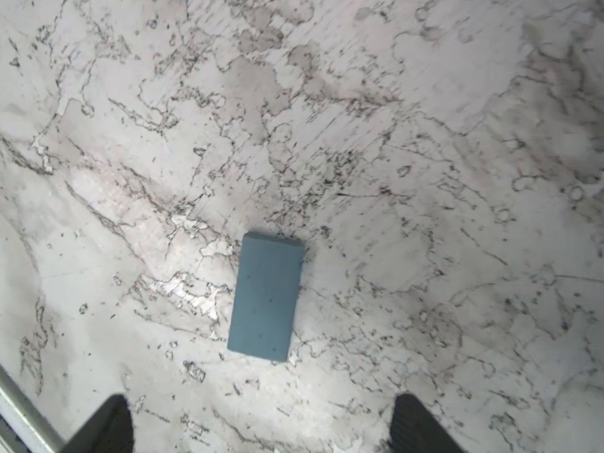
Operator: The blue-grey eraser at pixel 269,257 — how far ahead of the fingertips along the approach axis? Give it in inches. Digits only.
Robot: 2.7
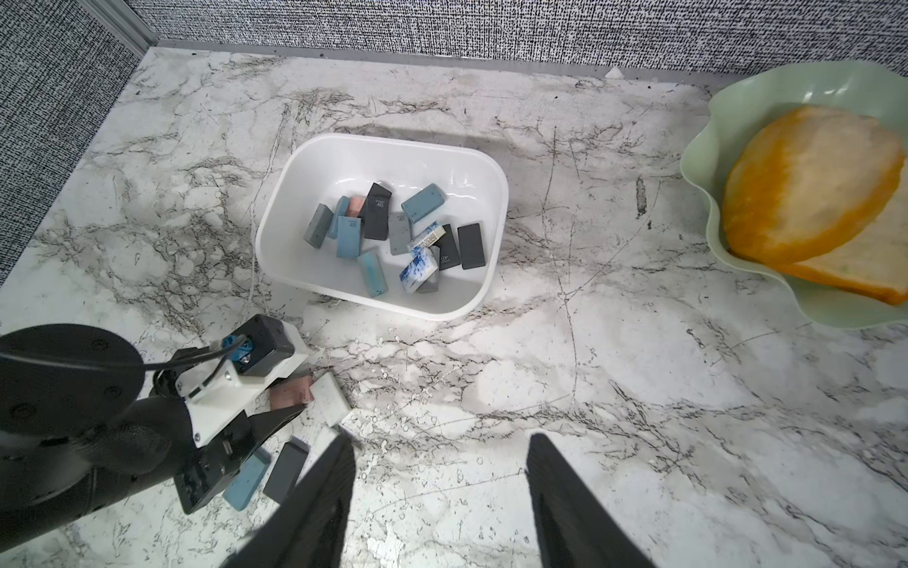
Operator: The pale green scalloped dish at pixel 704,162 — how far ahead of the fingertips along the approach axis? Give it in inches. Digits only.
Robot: 9.9
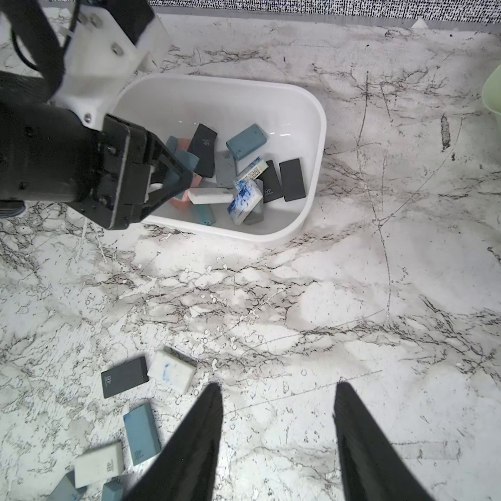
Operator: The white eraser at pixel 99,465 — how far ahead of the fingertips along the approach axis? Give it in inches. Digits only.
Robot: 3.6
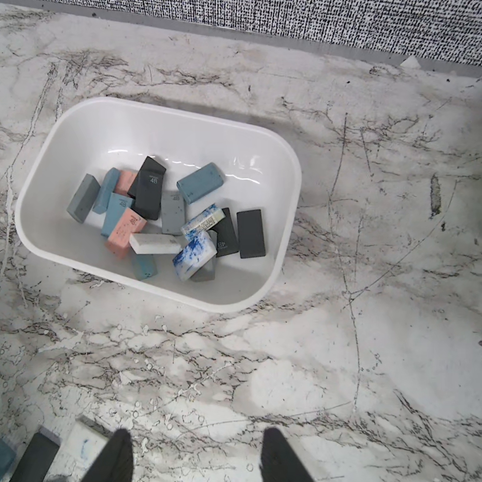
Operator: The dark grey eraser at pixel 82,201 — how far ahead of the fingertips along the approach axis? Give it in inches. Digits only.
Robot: 10.9
